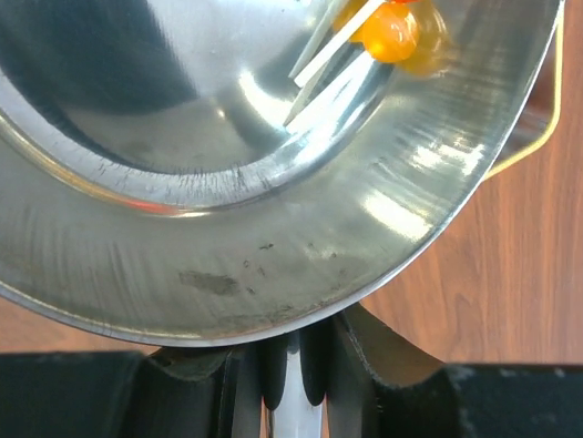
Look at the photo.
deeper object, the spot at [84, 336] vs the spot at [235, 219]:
The spot at [84, 336].
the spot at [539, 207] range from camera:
26.2 centimeters.
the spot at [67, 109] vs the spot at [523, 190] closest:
The spot at [67, 109].
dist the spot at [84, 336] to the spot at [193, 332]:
12.8 centimeters.
